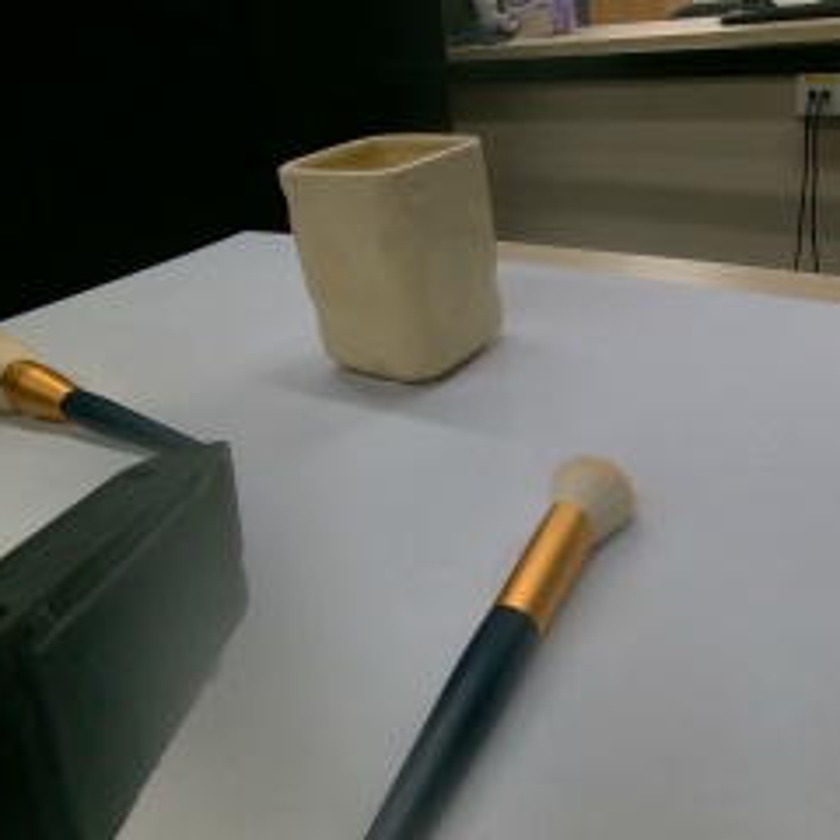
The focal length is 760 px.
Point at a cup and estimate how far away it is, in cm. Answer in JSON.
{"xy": [386, 194], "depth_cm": 33.5}
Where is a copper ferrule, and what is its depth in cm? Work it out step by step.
Pixel: (558, 551)
Edges: (525, 548), (576, 579)
Span in pixels = sqrt((576 - 525)^2 + (579 - 548)^2) = 60 px
Real span ≈ 1.9 cm
Distance = focal length * real span / span in pixels = 760 * 1.9 / 60 = 24.1 cm
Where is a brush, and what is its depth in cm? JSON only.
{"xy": [593, 505], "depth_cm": 25.4}
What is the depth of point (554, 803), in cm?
18.3
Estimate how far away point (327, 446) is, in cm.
34.4
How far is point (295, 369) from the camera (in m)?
0.423
